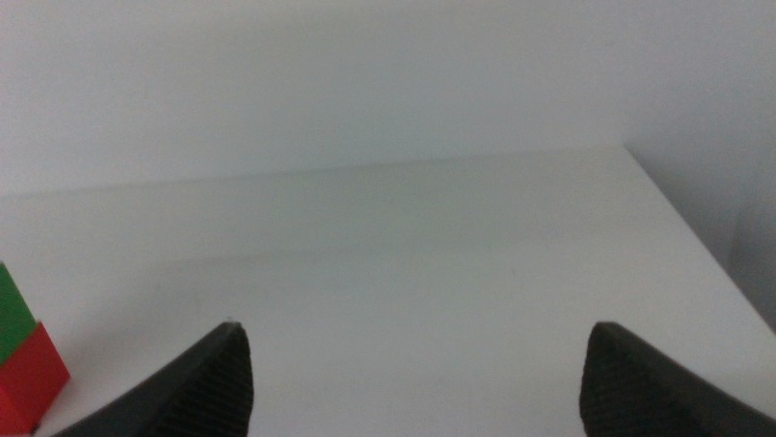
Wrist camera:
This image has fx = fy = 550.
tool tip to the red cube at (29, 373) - 13.1 inches
